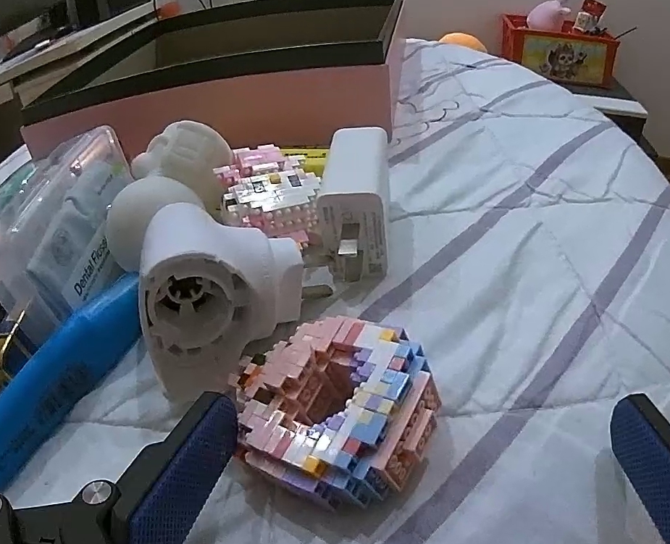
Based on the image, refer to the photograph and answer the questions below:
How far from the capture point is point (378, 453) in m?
0.09

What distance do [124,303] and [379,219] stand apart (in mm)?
99

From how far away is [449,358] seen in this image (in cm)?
13.2

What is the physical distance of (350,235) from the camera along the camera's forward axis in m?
0.15

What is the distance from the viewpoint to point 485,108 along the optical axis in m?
0.26

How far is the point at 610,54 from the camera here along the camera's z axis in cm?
97.5

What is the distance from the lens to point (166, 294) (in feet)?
0.43

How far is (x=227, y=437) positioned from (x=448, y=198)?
138mm

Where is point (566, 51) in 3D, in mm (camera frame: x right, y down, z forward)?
(614, -623, 1007)

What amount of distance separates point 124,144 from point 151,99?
4.2 centimetres

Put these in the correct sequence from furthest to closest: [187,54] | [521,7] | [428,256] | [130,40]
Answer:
[521,7]
[187,54]
[130,40]
[428,256]

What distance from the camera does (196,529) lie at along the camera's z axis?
0.10m

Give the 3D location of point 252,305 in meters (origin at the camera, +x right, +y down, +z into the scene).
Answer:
(-0.026, 0.010, 0.139)

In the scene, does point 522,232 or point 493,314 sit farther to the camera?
point 522,232

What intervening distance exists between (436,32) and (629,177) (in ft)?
4.19

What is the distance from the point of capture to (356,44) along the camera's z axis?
210mm

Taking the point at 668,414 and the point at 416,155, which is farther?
the point at 416,155

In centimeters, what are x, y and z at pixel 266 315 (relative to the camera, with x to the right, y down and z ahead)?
(-2.2, 1.4, 14.2)

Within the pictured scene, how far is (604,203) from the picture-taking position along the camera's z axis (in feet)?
0.58

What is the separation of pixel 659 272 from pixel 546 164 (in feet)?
0.28

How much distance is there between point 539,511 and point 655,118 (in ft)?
5.60

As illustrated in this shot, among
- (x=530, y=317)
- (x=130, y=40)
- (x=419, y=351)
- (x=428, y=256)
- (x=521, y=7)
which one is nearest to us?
(x=419, y=351)

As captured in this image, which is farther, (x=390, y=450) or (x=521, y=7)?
(x=521, y=7)
